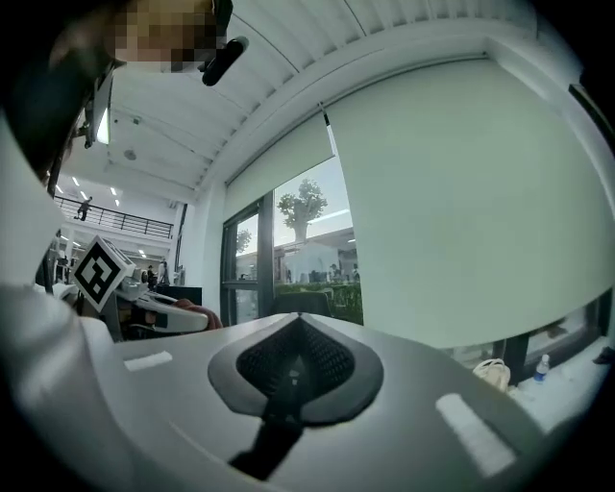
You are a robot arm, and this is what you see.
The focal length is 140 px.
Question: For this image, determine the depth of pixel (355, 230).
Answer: Estimated at 75.3 cm.

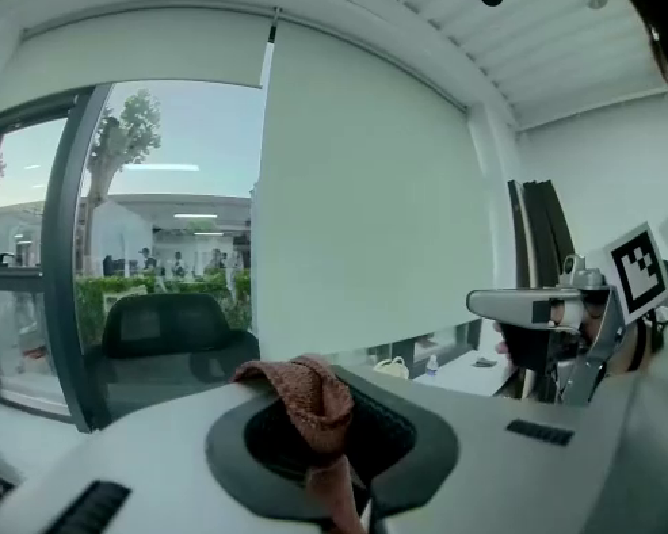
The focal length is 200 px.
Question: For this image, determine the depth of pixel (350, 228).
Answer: Estimated at 87.2 cm.

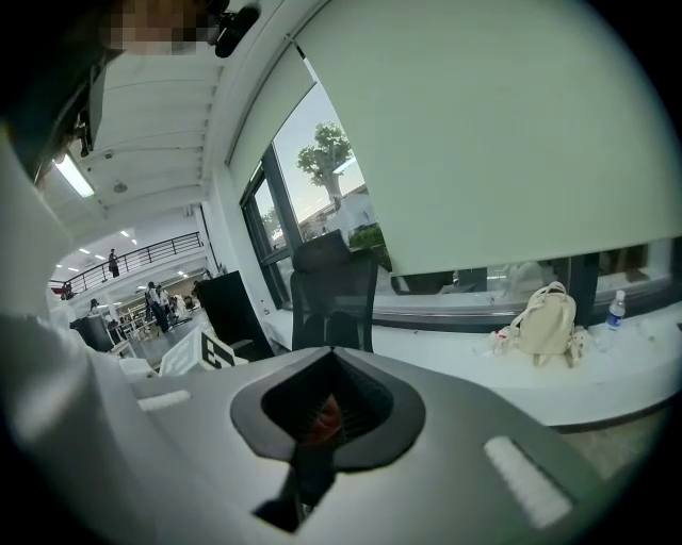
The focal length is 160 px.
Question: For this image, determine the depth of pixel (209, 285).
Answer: Estimated at 116.3 cm.

